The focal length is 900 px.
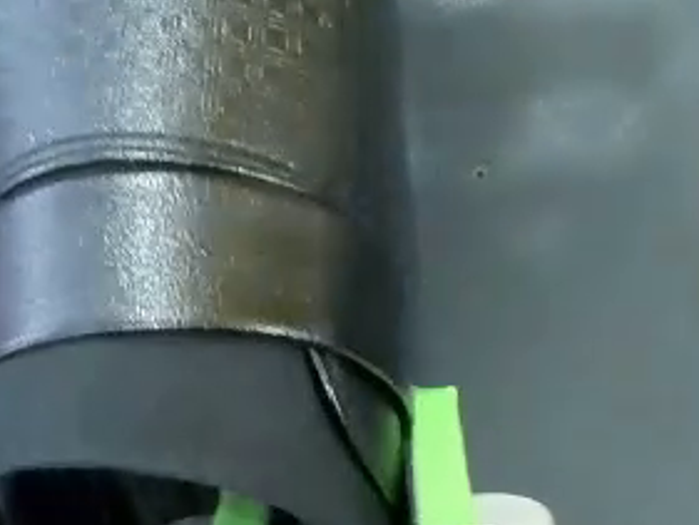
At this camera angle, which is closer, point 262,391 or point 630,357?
point 262,391

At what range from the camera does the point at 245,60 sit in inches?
4.83

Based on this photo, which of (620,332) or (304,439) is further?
(620,332)

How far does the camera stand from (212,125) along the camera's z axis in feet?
0.39

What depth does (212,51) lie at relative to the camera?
0.12 m

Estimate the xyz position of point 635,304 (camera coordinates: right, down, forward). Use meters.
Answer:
(0.065, 0.010, 0.199)

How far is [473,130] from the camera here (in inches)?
7.52

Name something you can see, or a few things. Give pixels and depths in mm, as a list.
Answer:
- stand (657, 88): 185 mm

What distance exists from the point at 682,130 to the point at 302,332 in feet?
0.38

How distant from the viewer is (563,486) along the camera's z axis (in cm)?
21.1

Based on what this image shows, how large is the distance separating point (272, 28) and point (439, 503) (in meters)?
0.07

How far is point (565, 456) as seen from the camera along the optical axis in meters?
0.21

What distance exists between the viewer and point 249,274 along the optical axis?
0.368 ft

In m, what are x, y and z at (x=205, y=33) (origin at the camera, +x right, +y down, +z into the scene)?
(-0.020, -0.032, 0.122)

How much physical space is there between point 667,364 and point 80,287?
14.3 centimetres

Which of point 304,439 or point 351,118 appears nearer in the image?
point 304,439

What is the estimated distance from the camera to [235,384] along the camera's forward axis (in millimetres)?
107

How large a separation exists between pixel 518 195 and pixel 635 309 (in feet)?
0.13
